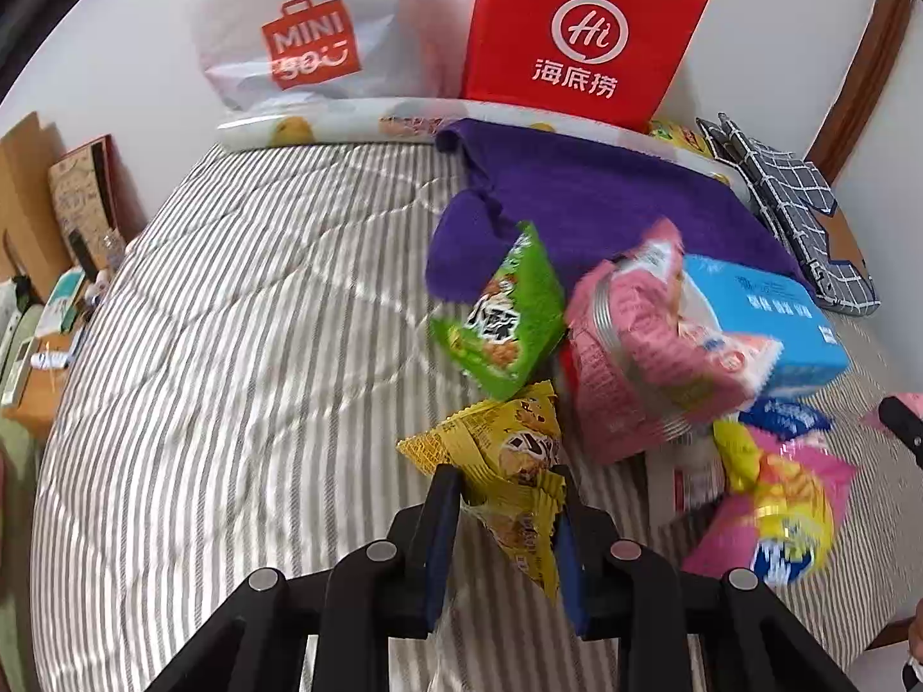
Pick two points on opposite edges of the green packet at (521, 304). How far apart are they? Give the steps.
Actual size ≈ 5.9 cm
Edges: (464, 367), (553, 270)
Size in the image = √((553 - 464)² + (367 - 270)²) = 132 px
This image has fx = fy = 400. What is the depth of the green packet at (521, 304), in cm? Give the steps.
Depth = focal length · actual size / size in the image = 400 · 5.9 / 132 = 17.9 cm
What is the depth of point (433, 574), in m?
0.076
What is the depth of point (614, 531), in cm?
8.5
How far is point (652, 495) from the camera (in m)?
0.177
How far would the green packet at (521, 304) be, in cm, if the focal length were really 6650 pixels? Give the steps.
Depth = focal length · actual size / size in the image = 6650 · 5.9 / 132 = 297.2 cm
